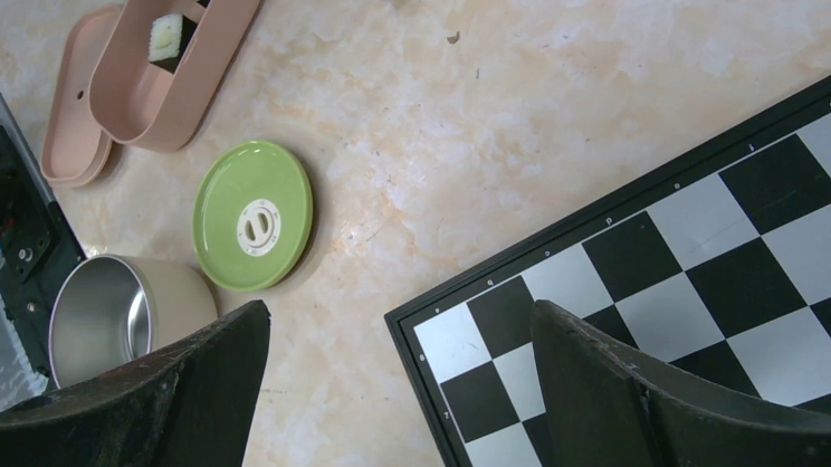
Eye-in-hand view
Which side of the green lid do I put my fingers on to slide it closer to the gripper, right or left, in the camera view?
Answer:
Left.
After a quarter turn to the right, which edge would the green lid be closer to, the bottom or top?
Answer:
Top.
